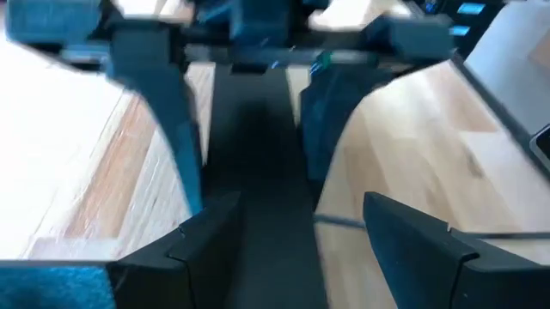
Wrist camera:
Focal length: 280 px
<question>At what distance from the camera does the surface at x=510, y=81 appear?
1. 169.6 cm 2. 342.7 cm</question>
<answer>1</answer>
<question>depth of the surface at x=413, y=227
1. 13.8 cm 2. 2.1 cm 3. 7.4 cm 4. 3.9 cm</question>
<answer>3</answer>
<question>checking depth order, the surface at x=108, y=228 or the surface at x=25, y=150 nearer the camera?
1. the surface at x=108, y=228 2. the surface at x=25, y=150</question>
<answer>1</answer>
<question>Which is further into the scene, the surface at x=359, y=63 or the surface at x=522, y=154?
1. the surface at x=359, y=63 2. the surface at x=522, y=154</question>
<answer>2</answer>
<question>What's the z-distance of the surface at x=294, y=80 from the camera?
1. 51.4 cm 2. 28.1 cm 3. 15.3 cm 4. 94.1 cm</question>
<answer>2</answer>
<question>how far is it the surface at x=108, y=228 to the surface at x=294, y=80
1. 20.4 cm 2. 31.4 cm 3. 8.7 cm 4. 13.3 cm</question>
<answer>1</answer>
